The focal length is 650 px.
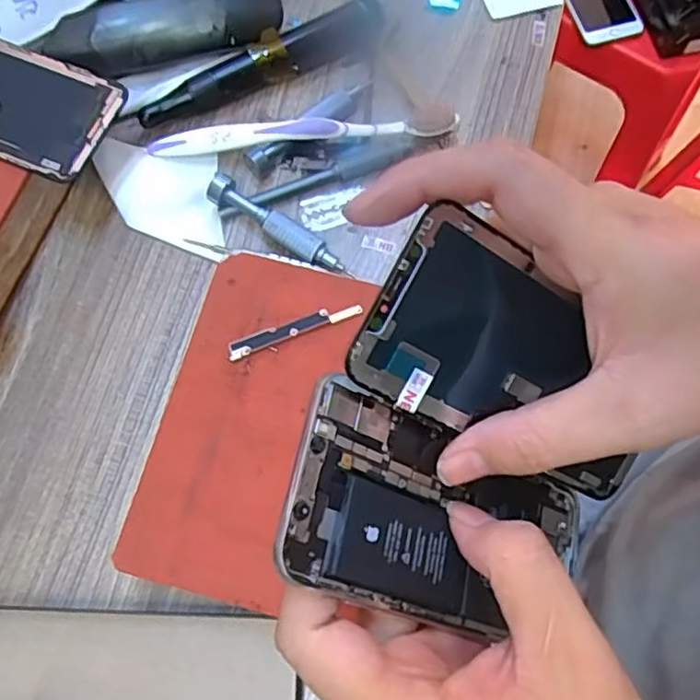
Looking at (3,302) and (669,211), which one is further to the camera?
(3,302)

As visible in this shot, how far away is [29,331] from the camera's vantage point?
362 mm

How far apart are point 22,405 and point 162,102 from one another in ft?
0.631

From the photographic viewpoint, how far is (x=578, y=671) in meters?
0.192

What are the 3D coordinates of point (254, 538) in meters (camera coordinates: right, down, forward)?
(-0.043, 0.084, 0.290)

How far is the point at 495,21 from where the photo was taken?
1.380 feet

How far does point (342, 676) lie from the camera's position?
0.193 m

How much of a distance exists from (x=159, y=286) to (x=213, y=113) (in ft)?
0.384

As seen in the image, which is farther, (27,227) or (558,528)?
(27,227)

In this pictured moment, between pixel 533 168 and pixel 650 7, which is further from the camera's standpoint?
pixel 650 7

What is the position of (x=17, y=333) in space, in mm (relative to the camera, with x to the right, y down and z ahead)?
(-186, -9, 362)

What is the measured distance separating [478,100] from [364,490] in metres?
0.283

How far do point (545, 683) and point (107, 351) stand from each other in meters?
0.272

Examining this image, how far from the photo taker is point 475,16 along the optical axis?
0.421 metres

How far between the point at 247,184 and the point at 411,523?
9.60 inches

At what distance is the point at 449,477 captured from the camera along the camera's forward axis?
9.21 inches

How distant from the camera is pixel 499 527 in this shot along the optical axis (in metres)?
0.217

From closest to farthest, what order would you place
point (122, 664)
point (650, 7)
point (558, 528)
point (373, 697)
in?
point (373, 697) → point (558, 528) → point (122, 664) → point (650, 7)

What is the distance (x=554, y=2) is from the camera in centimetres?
42.4

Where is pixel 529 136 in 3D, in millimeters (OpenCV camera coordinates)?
(111, -133, 404)

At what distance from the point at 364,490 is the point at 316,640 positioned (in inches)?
1.92

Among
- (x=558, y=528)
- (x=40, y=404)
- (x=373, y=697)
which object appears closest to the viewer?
(x=373, y=697)

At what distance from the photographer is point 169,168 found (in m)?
0.389
